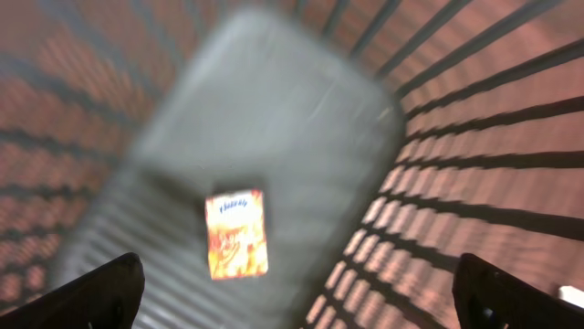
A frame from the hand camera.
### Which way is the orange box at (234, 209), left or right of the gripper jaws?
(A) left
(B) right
(A) left

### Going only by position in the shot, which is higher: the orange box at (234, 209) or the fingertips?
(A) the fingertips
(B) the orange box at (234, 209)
(B) the orange box at (234, 209)

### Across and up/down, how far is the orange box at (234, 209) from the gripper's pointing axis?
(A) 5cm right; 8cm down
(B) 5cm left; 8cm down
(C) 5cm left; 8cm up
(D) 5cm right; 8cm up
(B) 5cm left; 8cm down

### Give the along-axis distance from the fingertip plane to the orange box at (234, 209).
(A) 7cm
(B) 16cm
(B) 16cm

